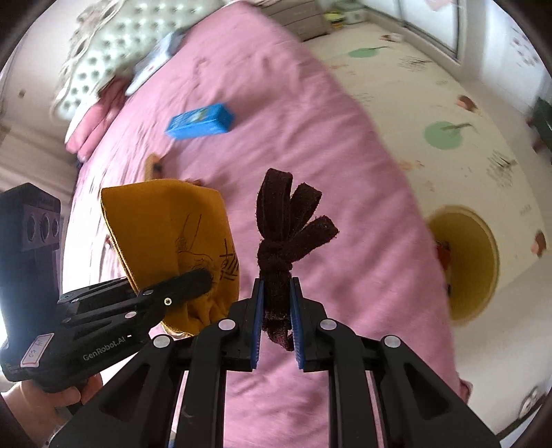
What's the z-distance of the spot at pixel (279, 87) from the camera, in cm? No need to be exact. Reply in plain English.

In this image, the depth of the spot at pixel (279, 87) is roughly 35 cm.

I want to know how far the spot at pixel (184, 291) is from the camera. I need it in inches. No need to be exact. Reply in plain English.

The spot at pixel (184, 291) is at a depth of 5 in.

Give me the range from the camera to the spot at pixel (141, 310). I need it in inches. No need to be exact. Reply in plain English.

The z-distance from the camera to the spot at pixel (141, 310) is 4 in.

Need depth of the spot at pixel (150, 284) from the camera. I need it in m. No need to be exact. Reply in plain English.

Along the camera's viewing axis, the spot at pixel (150, 284) is 0.12 m out.

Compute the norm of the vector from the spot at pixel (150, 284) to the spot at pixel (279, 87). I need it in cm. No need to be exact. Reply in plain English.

The direct distance between the spot at pixel (150, 284) and the spot at pixel (279, 87) works out to 41 cm.

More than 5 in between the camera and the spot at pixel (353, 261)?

Yes.

